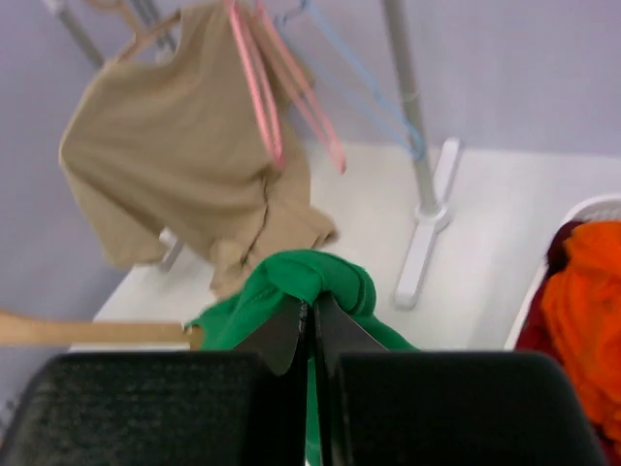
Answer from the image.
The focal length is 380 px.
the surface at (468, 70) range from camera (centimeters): 62.1
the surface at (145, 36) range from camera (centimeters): 55.3
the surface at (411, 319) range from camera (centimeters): 57.3
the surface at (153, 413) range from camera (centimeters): 3.1
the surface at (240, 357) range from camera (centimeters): 3.5
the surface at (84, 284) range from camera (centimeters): 78.5
